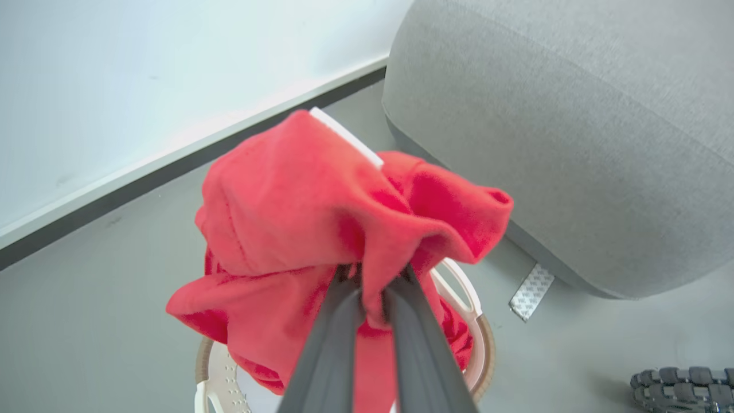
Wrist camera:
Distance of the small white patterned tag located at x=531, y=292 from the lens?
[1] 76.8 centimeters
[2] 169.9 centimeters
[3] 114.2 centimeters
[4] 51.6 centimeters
[4]

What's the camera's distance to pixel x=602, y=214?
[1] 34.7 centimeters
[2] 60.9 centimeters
[1]

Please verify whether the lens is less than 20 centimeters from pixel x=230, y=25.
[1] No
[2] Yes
[1]

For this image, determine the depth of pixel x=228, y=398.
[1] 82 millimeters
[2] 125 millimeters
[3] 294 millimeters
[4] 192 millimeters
[3]

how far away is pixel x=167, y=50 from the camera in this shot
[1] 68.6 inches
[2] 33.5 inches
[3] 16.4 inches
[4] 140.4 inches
[3]

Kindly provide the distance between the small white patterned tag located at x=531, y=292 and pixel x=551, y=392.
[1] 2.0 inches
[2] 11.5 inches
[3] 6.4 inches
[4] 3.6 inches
[3]

